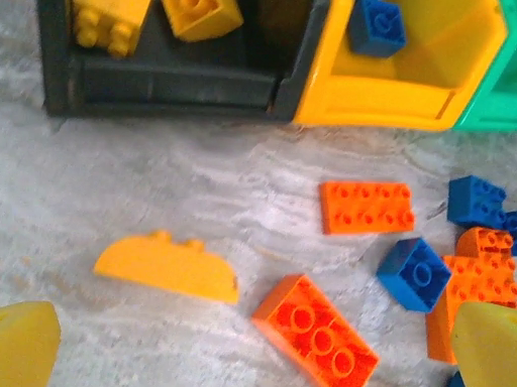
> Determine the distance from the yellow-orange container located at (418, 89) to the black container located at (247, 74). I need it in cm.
11.0 cm.
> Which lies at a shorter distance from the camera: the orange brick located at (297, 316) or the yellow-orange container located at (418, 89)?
The orange brick.
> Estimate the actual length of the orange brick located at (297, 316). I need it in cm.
6.7 cm.
